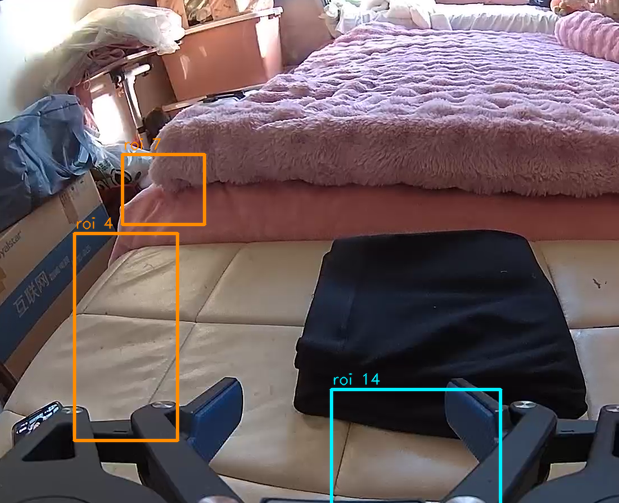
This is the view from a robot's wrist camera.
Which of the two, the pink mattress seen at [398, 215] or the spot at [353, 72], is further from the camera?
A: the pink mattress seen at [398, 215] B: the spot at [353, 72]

B

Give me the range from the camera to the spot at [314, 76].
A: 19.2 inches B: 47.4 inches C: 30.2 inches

B

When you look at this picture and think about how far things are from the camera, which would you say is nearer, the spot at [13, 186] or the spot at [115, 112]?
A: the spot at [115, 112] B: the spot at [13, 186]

B

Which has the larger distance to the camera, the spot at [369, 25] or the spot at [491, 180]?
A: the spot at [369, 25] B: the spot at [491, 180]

A

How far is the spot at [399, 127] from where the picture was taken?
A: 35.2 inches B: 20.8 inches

B

